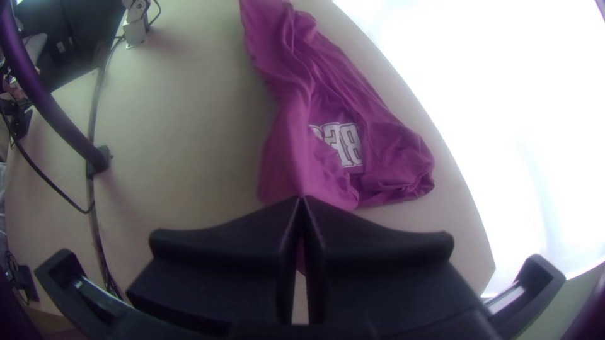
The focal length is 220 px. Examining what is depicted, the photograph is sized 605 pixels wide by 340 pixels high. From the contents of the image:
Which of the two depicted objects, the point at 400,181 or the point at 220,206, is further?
the point at 400,181

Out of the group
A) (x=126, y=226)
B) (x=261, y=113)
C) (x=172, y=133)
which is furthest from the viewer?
(x=261, y=113)

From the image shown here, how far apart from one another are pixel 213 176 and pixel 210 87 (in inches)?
6.84

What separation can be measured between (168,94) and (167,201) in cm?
19.7

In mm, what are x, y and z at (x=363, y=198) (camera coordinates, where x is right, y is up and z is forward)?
(98, -86, 332)

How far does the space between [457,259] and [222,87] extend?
0.605 meters

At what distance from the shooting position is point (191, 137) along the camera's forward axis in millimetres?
313

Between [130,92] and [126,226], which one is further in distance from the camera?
[130,92]

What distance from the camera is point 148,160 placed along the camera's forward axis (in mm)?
272

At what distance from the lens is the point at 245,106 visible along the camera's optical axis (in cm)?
36.9

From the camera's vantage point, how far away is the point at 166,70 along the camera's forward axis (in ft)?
1.177

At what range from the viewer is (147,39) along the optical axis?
383mm

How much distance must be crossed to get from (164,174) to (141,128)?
0.324 feet

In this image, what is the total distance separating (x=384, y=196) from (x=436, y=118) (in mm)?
517

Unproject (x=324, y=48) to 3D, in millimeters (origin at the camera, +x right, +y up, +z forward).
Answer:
(50, 222, 466)

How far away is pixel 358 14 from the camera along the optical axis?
883mm

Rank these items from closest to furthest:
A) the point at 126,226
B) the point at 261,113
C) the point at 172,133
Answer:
the point at 126,226
the point at 172,133
the point at 261,113

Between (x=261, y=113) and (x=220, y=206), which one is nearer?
(x=220, y=206)

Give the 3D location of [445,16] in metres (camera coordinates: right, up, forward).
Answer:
(0.493, 0.442, 0.528)

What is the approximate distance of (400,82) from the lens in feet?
1.815

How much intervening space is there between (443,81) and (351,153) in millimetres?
549

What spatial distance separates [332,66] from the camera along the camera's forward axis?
453mm

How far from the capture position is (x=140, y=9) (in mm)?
305
